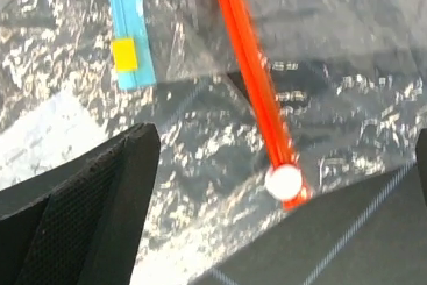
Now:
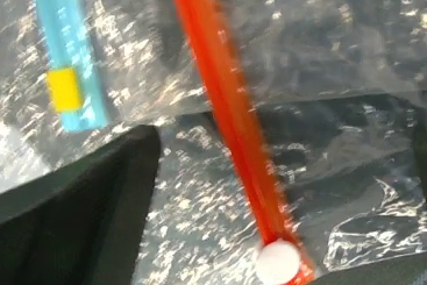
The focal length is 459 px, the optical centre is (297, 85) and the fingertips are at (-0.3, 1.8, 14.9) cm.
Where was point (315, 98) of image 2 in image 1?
[310, 59]
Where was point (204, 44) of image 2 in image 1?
[234, 20]
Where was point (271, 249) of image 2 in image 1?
[279, 172]
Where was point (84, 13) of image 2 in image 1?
out of view
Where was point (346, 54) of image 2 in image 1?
[329, 29]
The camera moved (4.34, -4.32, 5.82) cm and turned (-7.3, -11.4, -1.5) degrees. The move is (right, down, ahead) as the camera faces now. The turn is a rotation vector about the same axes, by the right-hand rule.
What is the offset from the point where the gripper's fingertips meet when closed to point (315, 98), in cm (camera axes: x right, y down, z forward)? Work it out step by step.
Same point in image 1: (310, 59)
Lens distortion: small
Corrected for the turn = (310, 59) rotated by (7.3, 11.4, 1.5) degrees = (406, 0)
Shift in y = 0 - 98 = -98 px
Pixels from centre = 0 - 85 = -85 px
Depth = (focal length · move down - pixels from centre · move ahead) / shift = (459 · (-4.32) - (-85) · 5.82) / (-98) = (-1982.88 - (-494.7)) / (-98) = -1488.18 / (-98) = 15.2 cm
Right of the camera = (x - centre x) · depth / focal length = (315 - 297) · 15.2 / 459 = 0.6 cm
Down from the camera = (y - centre y) · depth / focal length = (98 - 85) · 15.2 / 459 = 0.4 cm
Offset = (right, down, depth) - fingertips = (0.6, 0.4, 15.2) - (-0.3, 1.8, 14.9) = (0.9, -1.4, 0.3) cm
Would closing now pinch that exact spot? maybe
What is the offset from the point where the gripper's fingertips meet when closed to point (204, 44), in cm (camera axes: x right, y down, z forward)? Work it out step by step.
Same point in image 1: (234, 20)
Lens distortion: small
Corrected for the turn = (234, 20) rotated by (7.3, 11.4, 1.5) degrees = (328, -41)
Shift in x = 328 - 204 = 124 px
Pixels from centre = 328 - 297 = 31 px
Depth = (focal length · move right - pixels from centre · move ahead) / shift = (459 · 4.34 - 31 · 5.82) / 124 = (1992.06 - 180.42) / 124 = 1811.64 / 124 = 14.6 cm
Right of the camera = (x - centre x) · depth / focal length = (204 - 297) · 14.6 / 459 = -3.0 cm
Down from the camera = (y - centre y) · depth / focal length = (44 - 85) · 14.6 / 459 = -1.3 cm
Offset = (right, down, depth) - fingertips = (-3.0, -1.3, 14.6) - (-0.3, 1.8, 14.9) = (-2.7, -3.1, -0.3) cm
Would closing now pinch that exact spot? no
